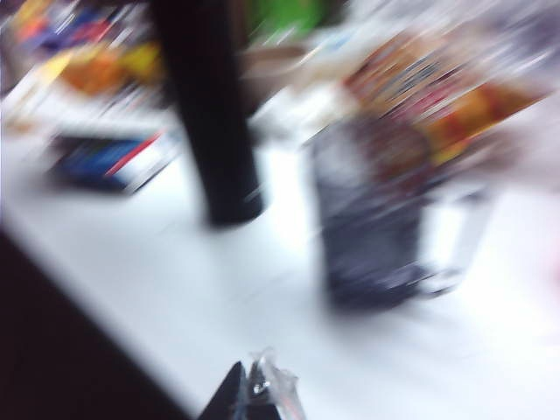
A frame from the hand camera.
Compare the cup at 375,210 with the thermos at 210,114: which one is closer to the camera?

cup

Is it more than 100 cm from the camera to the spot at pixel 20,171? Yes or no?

No.

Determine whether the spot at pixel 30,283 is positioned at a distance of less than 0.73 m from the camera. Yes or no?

Yes.

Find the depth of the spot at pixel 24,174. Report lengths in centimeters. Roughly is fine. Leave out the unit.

52

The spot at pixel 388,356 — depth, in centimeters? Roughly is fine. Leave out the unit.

23

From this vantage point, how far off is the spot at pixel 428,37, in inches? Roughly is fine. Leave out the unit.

15

